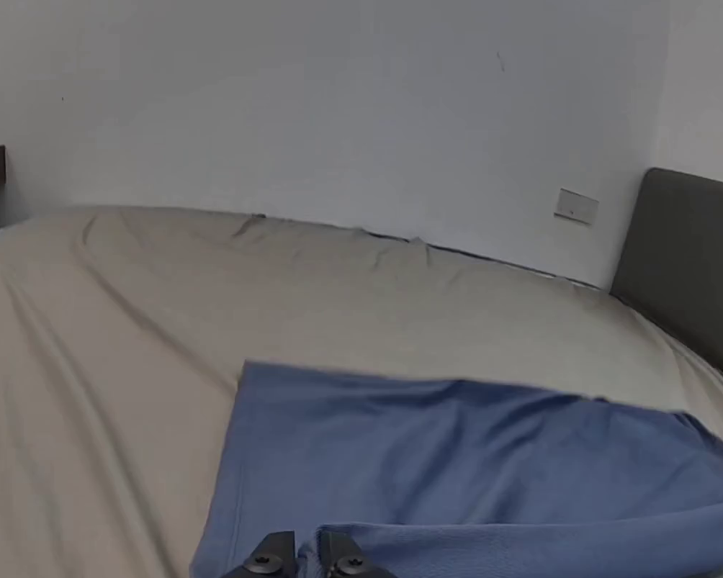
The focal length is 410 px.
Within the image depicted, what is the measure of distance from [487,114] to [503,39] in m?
0.26

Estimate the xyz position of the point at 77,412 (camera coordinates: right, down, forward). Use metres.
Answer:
(-0.269, 0.110, 0.312)

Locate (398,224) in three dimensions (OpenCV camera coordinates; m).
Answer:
(0.121, -0.210, 1.319)

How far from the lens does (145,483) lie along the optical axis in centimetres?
26.2

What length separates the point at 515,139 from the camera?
125.6cm

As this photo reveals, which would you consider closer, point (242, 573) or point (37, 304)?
point (242, 573)

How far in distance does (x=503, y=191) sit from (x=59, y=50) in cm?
153.9

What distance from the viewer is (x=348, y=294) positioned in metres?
0.75

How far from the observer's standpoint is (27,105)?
1007mm

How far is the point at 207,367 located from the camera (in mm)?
436

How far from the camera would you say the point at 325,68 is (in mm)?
1129

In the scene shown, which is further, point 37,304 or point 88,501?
point 37,304

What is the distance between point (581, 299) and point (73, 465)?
127.1cm

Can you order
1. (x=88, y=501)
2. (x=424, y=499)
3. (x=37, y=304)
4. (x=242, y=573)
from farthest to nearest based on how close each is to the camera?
(x=37, y=304), (x=424, y=499), (x=88, y=501), (x=242, y=573)

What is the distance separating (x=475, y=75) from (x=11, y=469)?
1410 millimetres

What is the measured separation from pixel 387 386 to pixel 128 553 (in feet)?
1.00

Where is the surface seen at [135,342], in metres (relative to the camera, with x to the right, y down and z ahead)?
(-0.280, 0.059, 0.452)

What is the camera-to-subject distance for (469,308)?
0.82 m

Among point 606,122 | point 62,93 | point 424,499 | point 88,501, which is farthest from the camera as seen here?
point 606,122

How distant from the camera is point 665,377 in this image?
722 millimetres

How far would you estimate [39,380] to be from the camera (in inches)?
13.33

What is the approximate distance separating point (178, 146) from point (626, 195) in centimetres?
156.0

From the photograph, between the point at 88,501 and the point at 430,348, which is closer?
the point at 88,501
